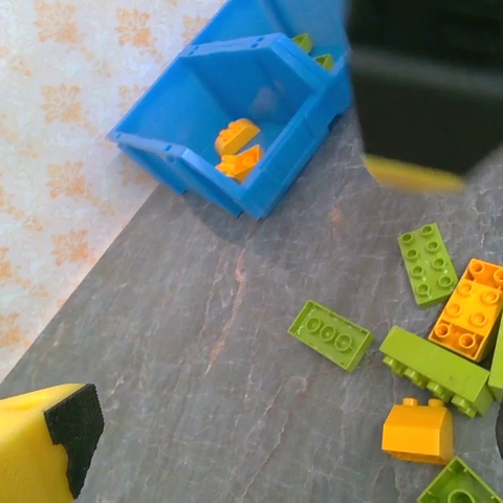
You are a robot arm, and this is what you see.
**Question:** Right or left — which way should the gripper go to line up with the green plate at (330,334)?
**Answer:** Right

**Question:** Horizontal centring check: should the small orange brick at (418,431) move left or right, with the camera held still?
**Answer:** Left

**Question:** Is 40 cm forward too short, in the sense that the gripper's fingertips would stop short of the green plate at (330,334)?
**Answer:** Nope

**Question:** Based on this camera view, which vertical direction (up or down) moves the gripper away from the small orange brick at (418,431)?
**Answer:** Up

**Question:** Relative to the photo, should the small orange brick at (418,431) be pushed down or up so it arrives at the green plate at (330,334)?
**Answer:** Up

